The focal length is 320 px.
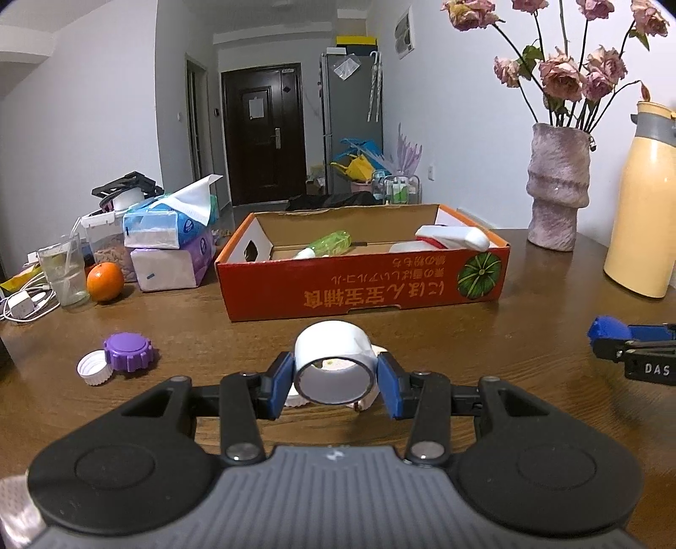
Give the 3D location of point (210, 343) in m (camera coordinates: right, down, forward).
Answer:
(-0.129, 0.063, 0.301)

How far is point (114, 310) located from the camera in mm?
368

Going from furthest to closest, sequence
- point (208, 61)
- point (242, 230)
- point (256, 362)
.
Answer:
point (208, 61)
point (242, 230)
point (256, 362)

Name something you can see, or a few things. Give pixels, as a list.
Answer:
- white cap (334, 363)

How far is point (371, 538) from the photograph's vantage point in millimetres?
36

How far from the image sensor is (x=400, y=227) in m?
0.535

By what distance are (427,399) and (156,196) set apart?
55.5cm

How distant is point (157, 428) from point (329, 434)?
0.534 ft

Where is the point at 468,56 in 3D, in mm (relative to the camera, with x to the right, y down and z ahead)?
(597, -1021, 1069)

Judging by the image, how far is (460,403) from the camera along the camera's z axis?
97 millimetres

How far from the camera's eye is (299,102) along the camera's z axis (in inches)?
158.17

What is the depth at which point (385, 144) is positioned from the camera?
2.695 metres

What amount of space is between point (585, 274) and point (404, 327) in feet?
1.181

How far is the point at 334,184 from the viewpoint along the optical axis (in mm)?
2955

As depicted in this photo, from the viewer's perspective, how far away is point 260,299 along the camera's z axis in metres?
0.325

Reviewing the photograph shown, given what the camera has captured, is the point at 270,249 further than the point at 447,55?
No

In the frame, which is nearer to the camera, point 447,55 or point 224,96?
point 447,55

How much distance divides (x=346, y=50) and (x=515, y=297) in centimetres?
306.4
